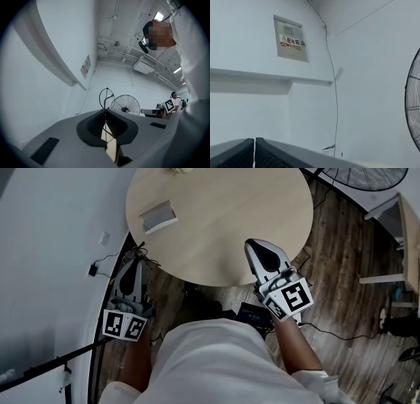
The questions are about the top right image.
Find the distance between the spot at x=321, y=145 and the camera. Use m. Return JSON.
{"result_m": 1.41}
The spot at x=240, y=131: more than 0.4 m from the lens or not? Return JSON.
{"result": true}
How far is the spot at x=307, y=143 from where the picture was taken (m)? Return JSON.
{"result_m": 1.26}
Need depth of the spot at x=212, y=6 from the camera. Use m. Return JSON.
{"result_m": 0.72}
